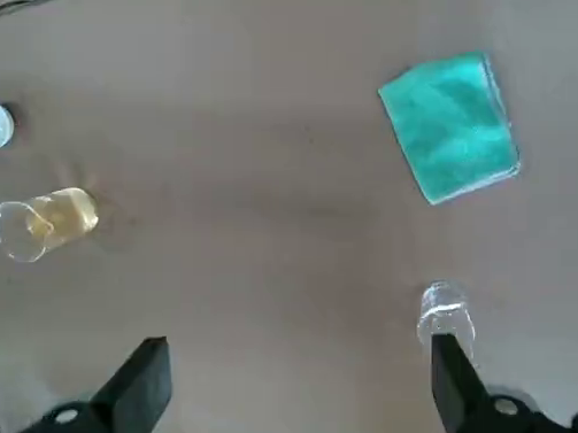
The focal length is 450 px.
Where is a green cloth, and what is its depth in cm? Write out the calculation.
Location: (444, 106)
Edges: (428, 63), (475, 189)
Apparent span = √((475 − 428)² + (189 − 63)²) = 134 px
Actual span ≈ 14.7 cm
Distance = focal length × actual span / apparent span = 450 × 14.7 / 134 = 49.4 cm
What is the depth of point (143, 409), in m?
0.121
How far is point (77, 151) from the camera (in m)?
0.607
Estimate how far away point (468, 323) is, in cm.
52.9
